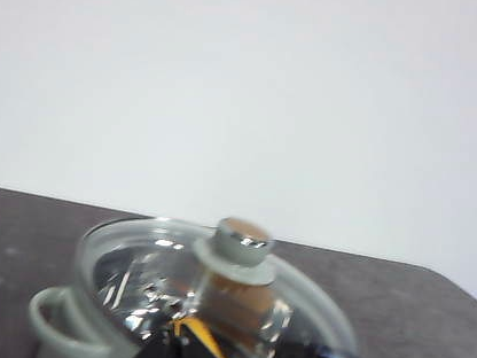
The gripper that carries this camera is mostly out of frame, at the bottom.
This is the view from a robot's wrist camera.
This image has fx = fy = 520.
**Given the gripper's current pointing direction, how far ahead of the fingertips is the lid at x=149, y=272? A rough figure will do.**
34 centimeters

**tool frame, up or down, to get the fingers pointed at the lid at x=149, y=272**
Down

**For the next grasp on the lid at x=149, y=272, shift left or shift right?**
Left

